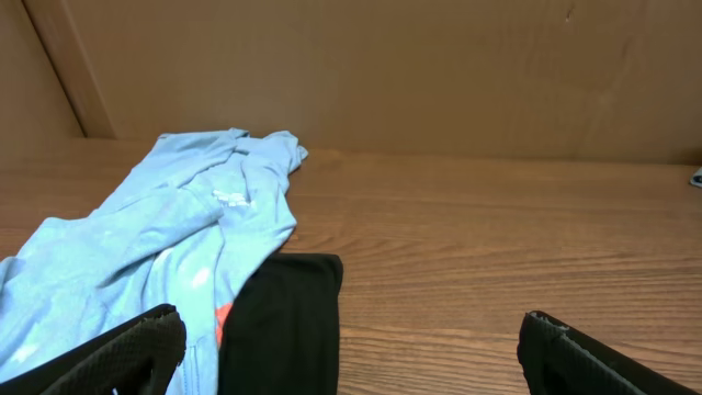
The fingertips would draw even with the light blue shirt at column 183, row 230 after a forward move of 21 cm.
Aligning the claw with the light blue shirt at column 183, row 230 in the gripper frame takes 16 cm left and 10 cm down.
